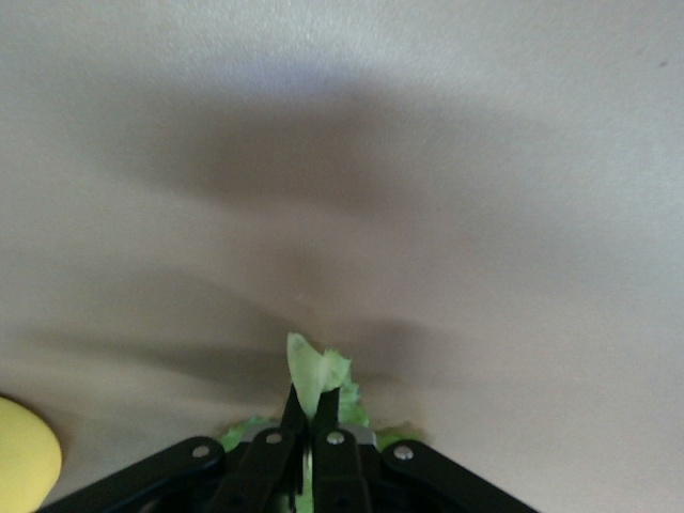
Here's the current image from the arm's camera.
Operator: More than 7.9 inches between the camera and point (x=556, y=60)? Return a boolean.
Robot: false
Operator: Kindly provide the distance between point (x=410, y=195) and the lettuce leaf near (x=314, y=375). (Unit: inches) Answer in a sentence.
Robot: They're about 2.8 inches apart.
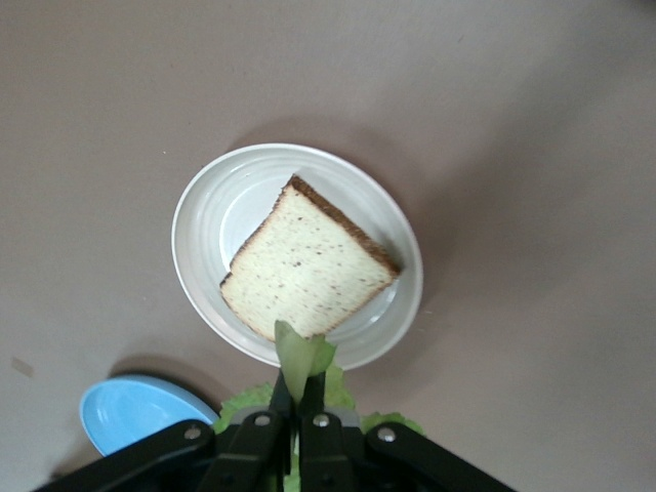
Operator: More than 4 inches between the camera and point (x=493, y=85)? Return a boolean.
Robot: true
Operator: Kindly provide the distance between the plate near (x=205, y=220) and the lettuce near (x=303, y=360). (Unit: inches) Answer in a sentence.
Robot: They're about 8.3 inches apart.
